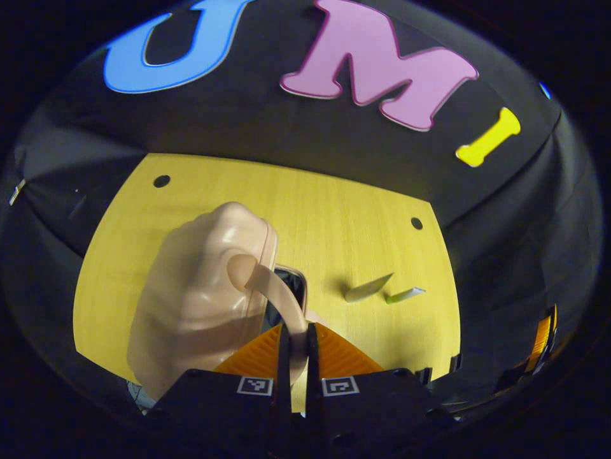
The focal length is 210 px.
What's the camera's distance to the spot at (x=303, y=250), in mm? Format: JSON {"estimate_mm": 491}
What's the camera's distance to the counter seen at (x=338, y=210), in mm? Format: JSON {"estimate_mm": 582}
What's the camera's distance to the curved handle seen at (x=274, y=296), in mm? Format: JSON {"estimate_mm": 133}
What's the camera's distance to the spot at (x=198, y=207), in mm? Format: JSON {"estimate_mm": 471}
